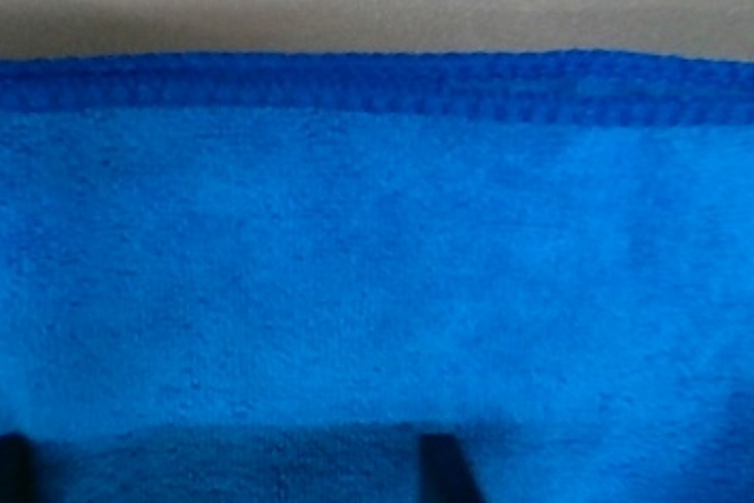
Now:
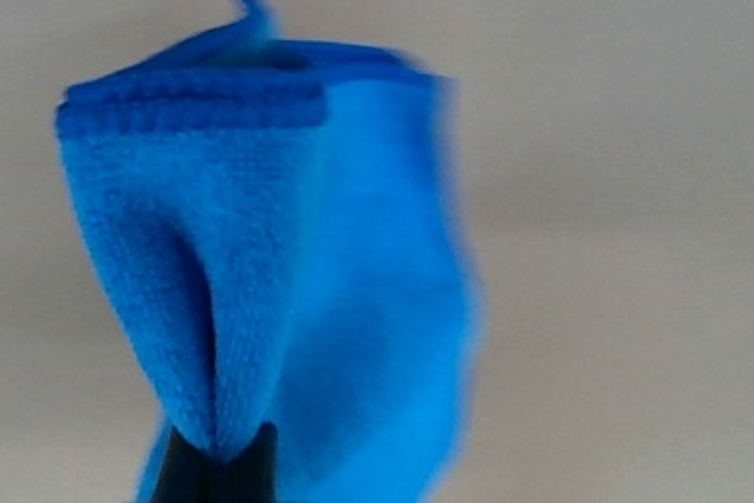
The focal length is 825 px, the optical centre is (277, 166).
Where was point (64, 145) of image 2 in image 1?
moved
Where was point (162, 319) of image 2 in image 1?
moved
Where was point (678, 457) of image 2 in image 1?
out of view
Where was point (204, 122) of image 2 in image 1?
moved
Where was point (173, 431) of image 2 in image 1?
on the gripper
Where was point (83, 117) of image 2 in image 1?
moved
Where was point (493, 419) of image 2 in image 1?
out of view
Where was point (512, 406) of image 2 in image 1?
out of view
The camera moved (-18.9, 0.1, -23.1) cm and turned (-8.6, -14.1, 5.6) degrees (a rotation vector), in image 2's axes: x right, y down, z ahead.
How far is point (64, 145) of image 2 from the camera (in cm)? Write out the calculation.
In image 1: it moved, so can't triangulate
Estimated depth ~ 14.4 cm
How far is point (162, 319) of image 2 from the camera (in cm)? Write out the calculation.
In image 1: it moved, so can't triangulate
Estimated depth ~ 14.4 cm
